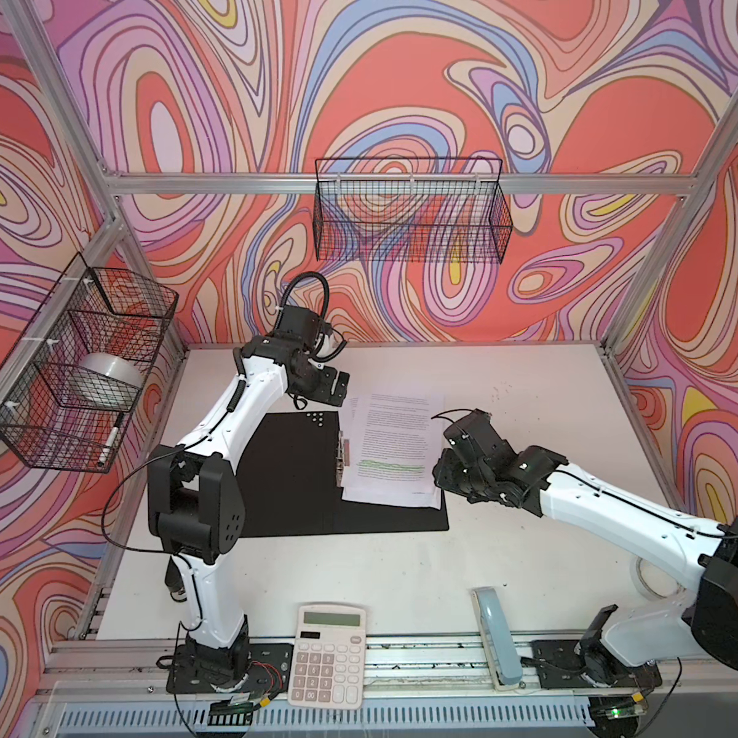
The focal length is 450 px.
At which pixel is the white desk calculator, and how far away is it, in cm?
(331, 639), 75.5 cm
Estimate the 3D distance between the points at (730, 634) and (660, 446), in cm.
74.8
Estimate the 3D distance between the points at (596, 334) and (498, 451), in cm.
82.5
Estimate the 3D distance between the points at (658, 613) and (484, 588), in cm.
32.6
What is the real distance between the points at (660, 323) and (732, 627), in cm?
82.5
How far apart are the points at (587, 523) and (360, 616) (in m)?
0.428
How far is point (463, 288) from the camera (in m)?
1.157
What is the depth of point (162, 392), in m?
1.191
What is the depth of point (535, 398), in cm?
112.7
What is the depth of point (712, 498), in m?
0.909
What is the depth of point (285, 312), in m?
0.731
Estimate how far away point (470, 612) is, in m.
0.810
